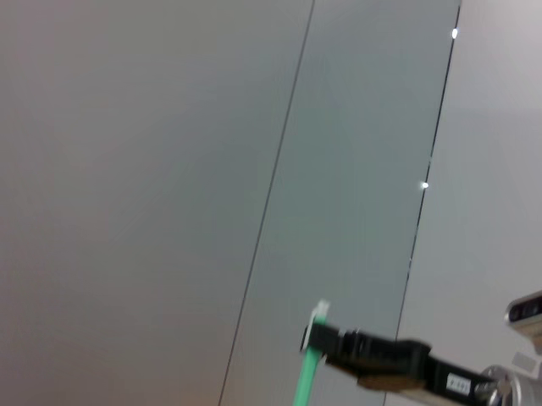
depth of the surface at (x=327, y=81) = 26.5 inches
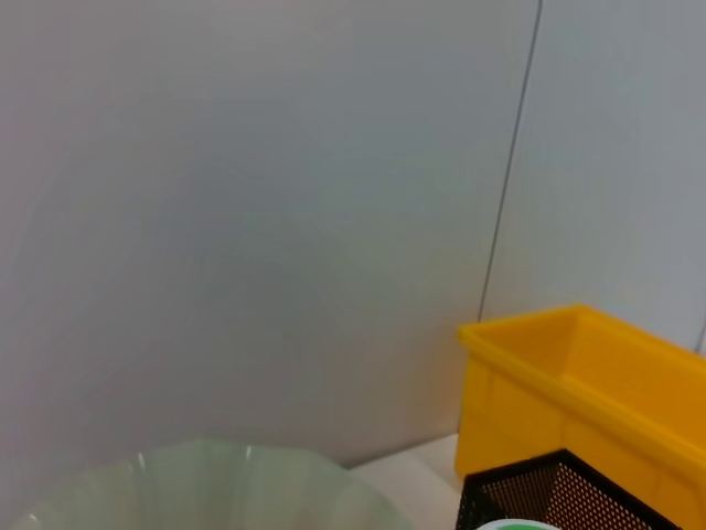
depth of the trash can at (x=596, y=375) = 21.0 inches
